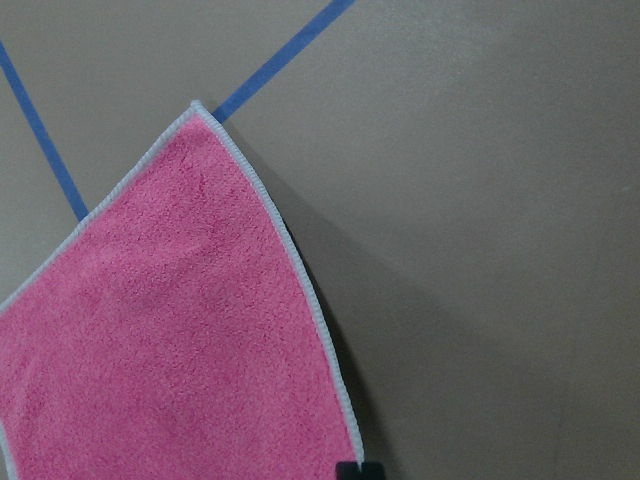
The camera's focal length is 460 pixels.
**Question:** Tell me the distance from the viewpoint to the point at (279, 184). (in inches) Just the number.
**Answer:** 9.9

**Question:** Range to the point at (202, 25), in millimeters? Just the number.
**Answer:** 283

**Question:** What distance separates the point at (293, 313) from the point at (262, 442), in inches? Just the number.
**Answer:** 2.6

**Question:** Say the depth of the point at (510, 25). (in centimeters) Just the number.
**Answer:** 21.8

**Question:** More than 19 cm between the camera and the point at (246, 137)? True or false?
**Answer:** true

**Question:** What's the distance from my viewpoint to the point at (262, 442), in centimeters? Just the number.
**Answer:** 23.5

